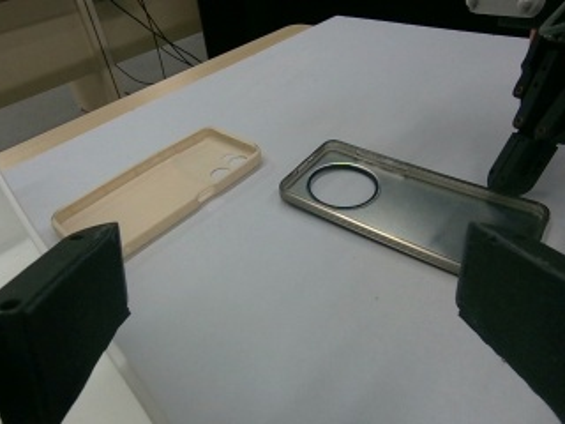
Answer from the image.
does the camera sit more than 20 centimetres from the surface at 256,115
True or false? True.
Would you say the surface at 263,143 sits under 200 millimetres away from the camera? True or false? False.
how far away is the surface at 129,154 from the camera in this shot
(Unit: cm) The depth is 36.6 centimetres.
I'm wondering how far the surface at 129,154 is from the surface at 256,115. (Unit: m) My estimate is 0.136 metres.
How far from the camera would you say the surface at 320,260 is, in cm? 24.7 centimetres or so.
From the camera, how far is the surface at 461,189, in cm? 28.8 centimetres or so.
